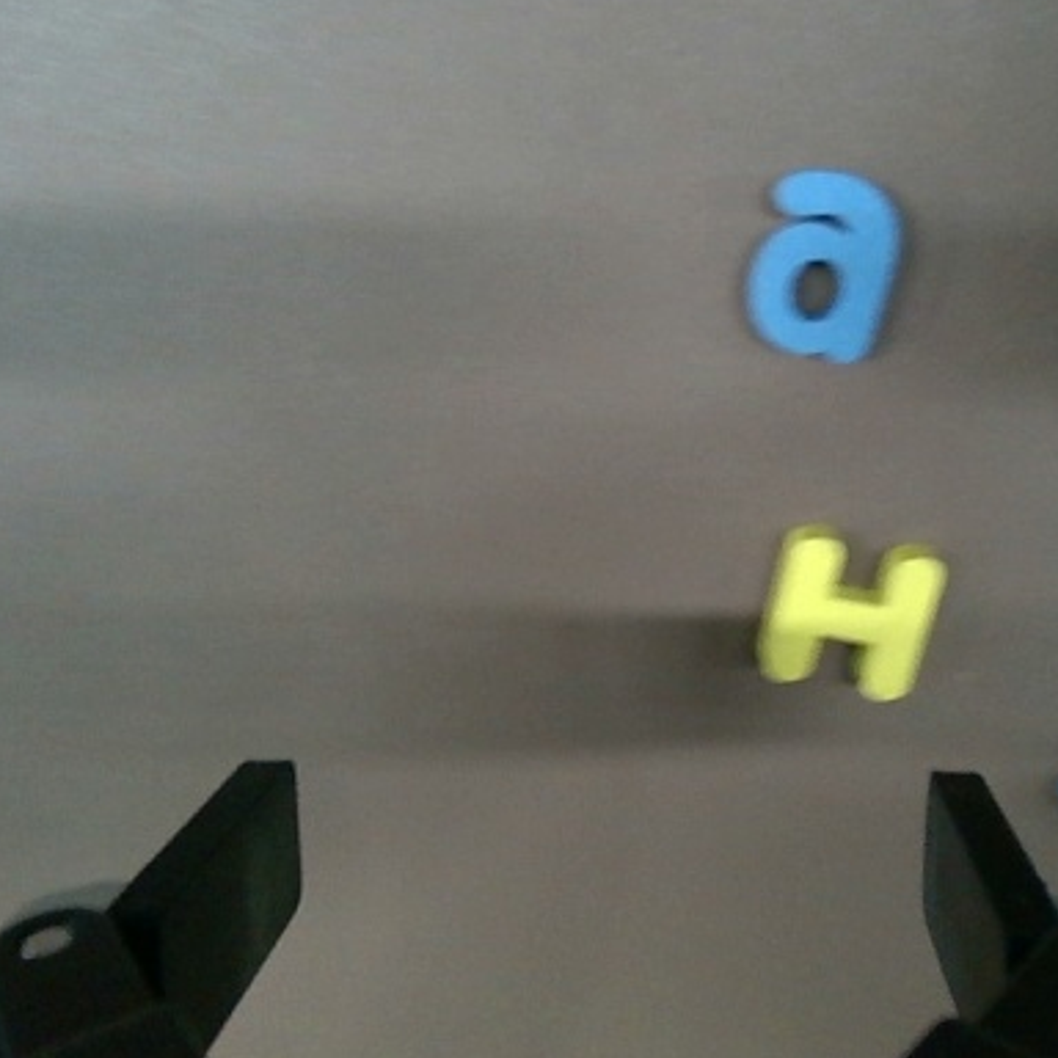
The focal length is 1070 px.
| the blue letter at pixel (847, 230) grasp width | 24 millimeters. |
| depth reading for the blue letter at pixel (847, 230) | 193 millimeters. |
